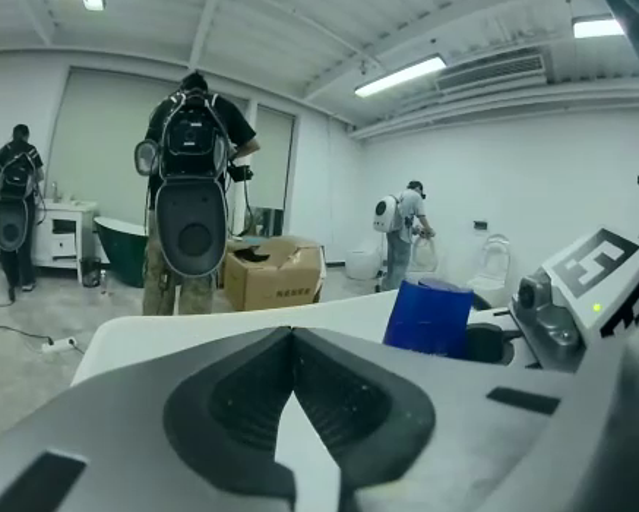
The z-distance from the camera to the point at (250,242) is 8.4ft.
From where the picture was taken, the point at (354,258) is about 12.8ft away.
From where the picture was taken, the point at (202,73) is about 7.3ft away.
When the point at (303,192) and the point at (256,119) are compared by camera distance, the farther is the point at (303,192).
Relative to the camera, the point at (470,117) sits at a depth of 8.8ft.
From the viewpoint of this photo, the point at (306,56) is 7.1ft away.
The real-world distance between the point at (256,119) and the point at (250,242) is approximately 6.9ft.
